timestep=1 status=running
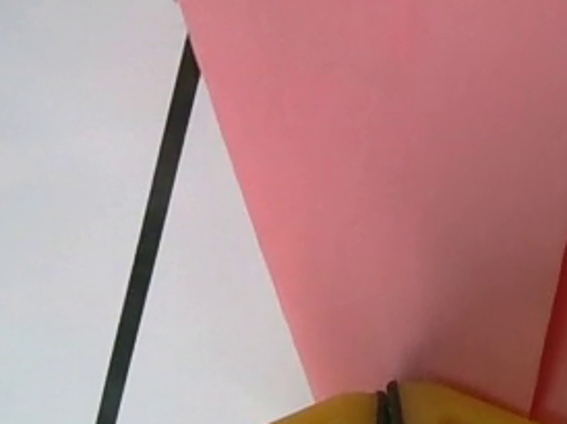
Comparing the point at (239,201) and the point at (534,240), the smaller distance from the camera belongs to the point at (534,240).
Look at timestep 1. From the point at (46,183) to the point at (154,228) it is 0.024 m.
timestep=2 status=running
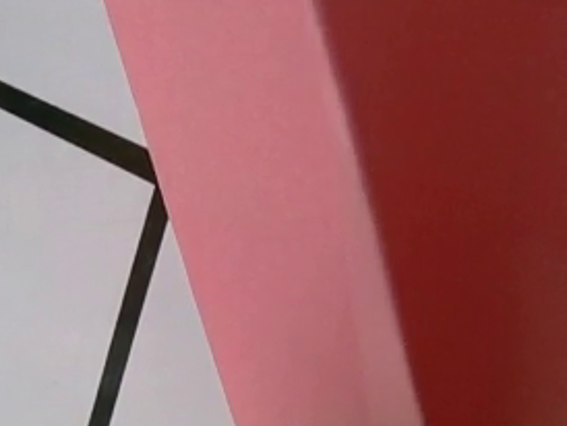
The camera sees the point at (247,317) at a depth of 0.096 m.
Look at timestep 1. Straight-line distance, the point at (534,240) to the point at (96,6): 0.072 m.
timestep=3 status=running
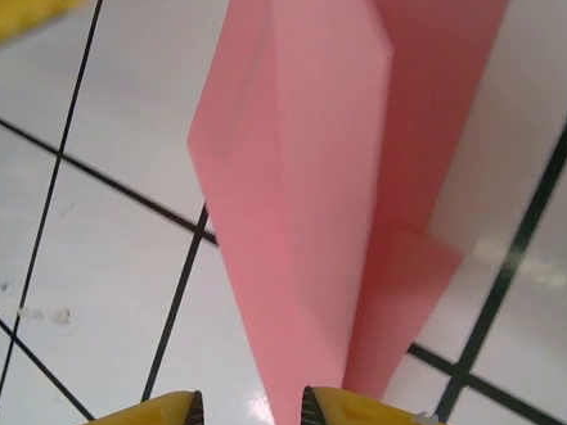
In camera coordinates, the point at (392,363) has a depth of 0.144 m.
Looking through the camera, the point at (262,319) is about 0.169 m away.
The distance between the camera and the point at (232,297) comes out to 0.177 m.
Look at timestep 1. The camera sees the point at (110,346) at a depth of 0.129 m.
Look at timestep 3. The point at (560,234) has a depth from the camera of 0.124 m.
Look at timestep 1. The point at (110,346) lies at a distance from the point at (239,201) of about 0.036 m.
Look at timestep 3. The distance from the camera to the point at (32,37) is 0.259 m.
